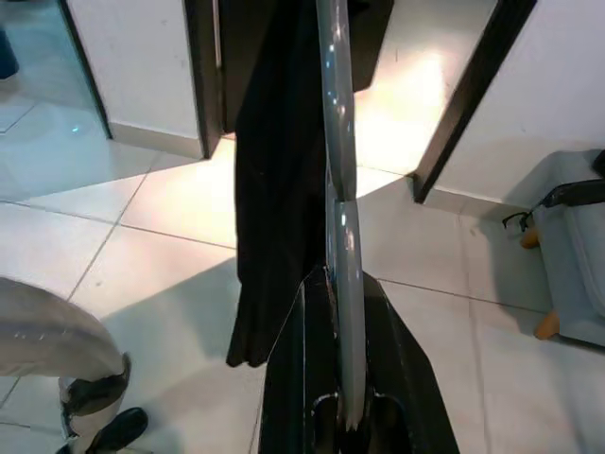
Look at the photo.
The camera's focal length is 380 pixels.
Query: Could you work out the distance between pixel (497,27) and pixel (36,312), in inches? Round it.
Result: I'd say 42 in.
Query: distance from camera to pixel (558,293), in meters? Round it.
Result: 0.97 m from the camera.
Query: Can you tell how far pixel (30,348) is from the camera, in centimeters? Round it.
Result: It's 44 cm away.
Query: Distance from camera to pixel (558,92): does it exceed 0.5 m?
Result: Yes
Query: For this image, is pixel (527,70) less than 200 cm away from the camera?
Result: Yes
